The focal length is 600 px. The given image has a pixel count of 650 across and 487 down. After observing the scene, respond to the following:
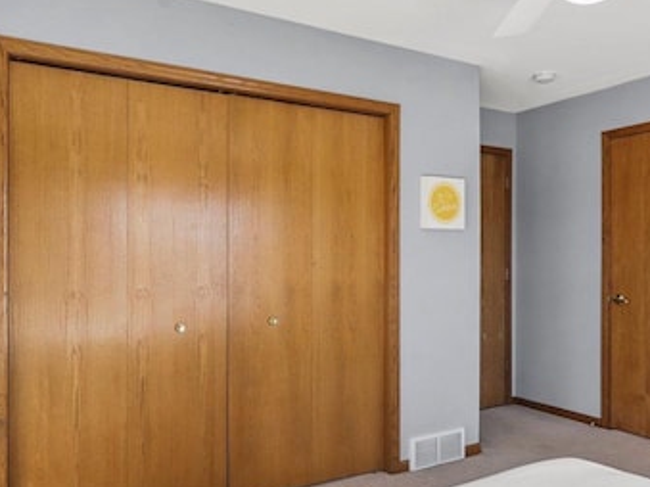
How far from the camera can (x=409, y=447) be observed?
136 inches

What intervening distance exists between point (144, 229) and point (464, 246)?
1.91 metres

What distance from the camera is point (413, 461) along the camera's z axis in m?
3.45

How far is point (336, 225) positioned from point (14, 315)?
161cm

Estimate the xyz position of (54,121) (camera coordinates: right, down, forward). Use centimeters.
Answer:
(-116, -53, 276)

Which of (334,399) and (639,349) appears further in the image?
(639,349)

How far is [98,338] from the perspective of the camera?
281 cm

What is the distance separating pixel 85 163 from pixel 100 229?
0.30 meters

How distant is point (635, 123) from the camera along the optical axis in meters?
4.01

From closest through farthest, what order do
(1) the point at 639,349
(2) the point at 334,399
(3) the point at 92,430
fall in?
(3) the point at 92,430 < (2) the point at 334,399 < (1) the point at 639,349

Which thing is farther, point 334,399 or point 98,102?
point 334,399

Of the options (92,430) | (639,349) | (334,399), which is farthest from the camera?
(639,349)

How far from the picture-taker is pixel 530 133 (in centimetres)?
490

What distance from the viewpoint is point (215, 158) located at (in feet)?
10.1

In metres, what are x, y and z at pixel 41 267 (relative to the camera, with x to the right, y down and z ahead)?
(-1.21, 0.11, 2.72)

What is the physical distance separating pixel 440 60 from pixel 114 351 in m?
2.49

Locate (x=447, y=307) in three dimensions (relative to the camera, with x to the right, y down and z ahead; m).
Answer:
(0.77, 0.40, 3.64)

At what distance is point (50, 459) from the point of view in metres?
2.71

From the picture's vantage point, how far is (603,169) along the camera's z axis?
4.24 meters

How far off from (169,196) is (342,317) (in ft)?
3.74

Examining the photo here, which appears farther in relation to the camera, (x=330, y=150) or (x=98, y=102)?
(x=330, y=150)

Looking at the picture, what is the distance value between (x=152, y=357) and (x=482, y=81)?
113 inches

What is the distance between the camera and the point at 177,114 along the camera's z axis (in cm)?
301
